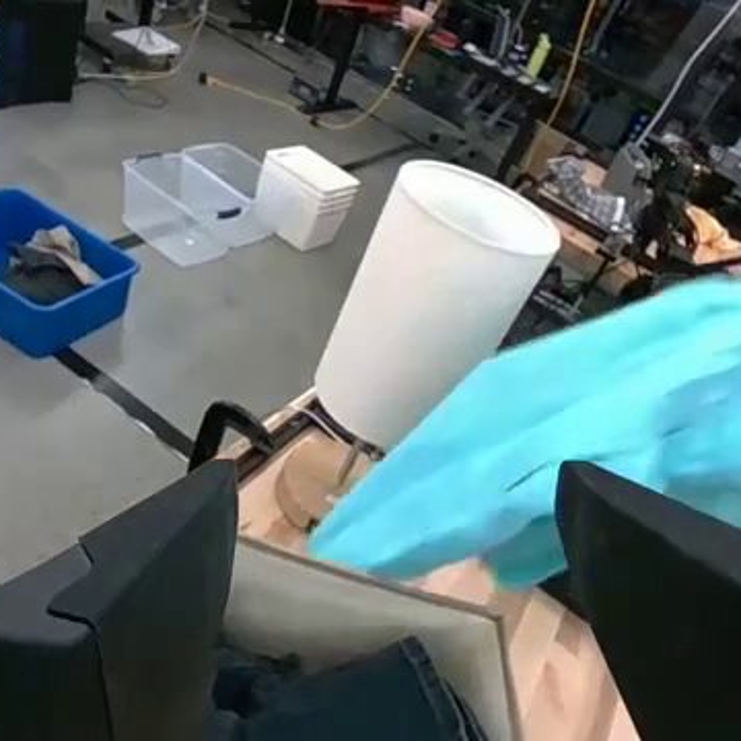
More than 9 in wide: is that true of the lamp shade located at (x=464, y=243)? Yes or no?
No

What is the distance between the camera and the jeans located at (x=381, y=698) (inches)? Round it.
19 in.

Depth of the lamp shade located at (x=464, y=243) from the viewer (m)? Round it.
It's about 0.55 m away.

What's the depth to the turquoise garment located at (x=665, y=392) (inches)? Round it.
Depth: 14 in.

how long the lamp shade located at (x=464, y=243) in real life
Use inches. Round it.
That's around 11 in.

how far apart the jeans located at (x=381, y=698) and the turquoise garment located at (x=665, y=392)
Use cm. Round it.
Best guess: 29 cm.

